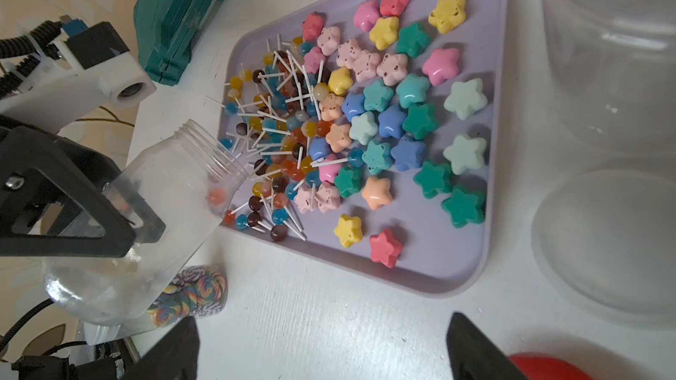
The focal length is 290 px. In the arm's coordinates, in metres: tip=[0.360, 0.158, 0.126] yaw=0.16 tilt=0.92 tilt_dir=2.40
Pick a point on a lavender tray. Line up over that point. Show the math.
Lavender tray: at (435, 265)
Spot straight below the gripper: (429, 289)
Gap right in the image ≈ 0.003 m
Gap up in the image ≈ 0.013 m
Image right, in the arm's axes = (cos(yaw), sin(yaw)) = (cos(0.16), sin(0.16)) = (0.987, 0.159)
Image up, in the arm's axes = (-sin(yaw), cos(yaw)) = (-0.159, 0.987)
Move = gap right × image right + gap up × image up = 0.003 × (0.987, 0.159) + 0.013 × (-0.159, 0.987) = (0.001, 0.013) m
Target = tip + move = (0.360, 0.158) + (0.001, 0.013) = (0.361, 0.171) m
Distance to move = √(0.001² + 0.013²) = 0.013 m
Lined up before moving (within 0.02 m)? 0.013 < 0.02, so yes
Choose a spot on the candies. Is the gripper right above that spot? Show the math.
Candies: at (338, 138)
Spot straight below the gripper: (429, 289)
Gap right in the image ≈ -0.061 m
Gap up in the image ≈ 0.102 m
Image right, in the arm's axes = (cos(yaw), sin(yaw)) = (cos(0.16), sin(0.16)) = (0.987, 0.159)
Image up, in the arm's axes = (-sin(yaw), cos(yaw)) = (-0.159, 0.987)
Move = gap right × image right + gap up × image up = -0.061 × (0.987, 0.159) + 0.102 × (-0.159, 0.987) = (-0.076, 0.091) m
Target = tip + move = (0.360, 0.158) + (-0.076, 0.091) = (0.284, 0.249) m
Distance to move = √((-0.076)² + 0.091²) = 0.119 m
Lined up (within 0.02 m)? 0.119 ≥ 0.02, so no
